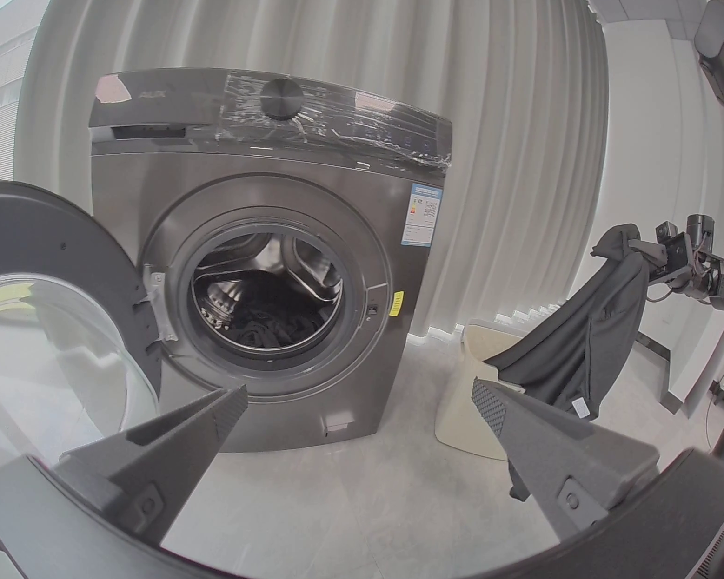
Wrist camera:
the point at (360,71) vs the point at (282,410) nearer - the point at (282,410)
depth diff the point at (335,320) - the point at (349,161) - 18.9 centimeters
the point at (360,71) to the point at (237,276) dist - 78.4 centimeters
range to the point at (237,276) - 64.4 centimeters
